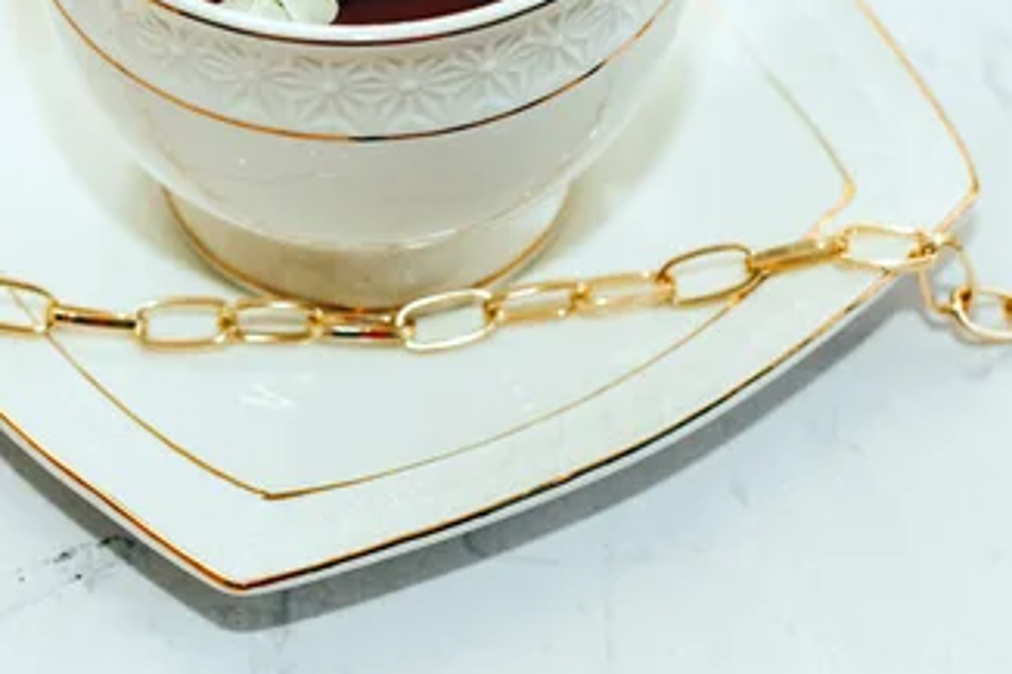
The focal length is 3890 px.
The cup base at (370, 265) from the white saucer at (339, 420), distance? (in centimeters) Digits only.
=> 2.9
